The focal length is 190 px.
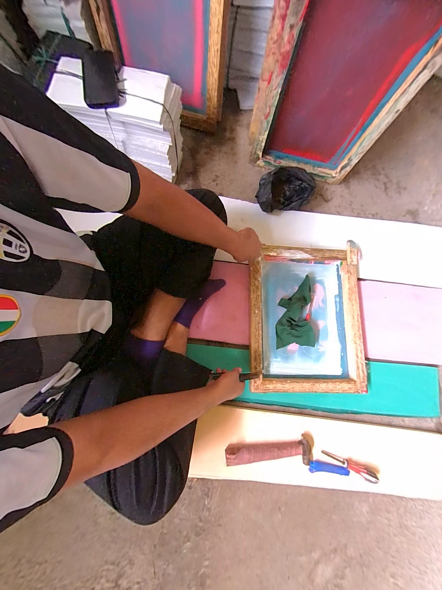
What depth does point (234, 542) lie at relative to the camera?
21.60 inches

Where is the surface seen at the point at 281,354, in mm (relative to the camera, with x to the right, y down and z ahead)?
(201, 196, 643)

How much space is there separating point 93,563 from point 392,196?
1.526 m

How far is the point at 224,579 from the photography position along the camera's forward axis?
52.8cm

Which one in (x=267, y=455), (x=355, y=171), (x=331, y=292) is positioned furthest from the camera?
(x=355, y=171)

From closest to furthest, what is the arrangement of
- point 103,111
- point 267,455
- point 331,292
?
point 103,111 → point 267,455 → point 331,292

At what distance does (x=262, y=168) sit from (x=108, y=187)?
66.5 cm

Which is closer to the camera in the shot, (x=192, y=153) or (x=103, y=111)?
(x=103, y=111)

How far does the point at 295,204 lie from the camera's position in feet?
2.326

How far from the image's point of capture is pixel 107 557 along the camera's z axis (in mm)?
523

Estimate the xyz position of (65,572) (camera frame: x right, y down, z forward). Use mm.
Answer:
(-410, 732, 510)

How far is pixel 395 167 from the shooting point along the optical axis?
0.776 m

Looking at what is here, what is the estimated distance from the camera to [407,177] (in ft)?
2.548

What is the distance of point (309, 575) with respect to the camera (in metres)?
0.548

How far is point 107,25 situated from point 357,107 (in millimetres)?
790

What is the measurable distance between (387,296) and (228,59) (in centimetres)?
104.1

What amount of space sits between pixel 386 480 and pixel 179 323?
791 millimetres

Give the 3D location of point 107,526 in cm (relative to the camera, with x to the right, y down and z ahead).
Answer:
(-31.5, 64.1, 53.5)

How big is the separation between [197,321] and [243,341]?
0.164 metres

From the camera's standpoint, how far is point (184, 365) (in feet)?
1.813

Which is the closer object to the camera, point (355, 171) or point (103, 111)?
point (103, 111)

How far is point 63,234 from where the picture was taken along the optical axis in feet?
0.959
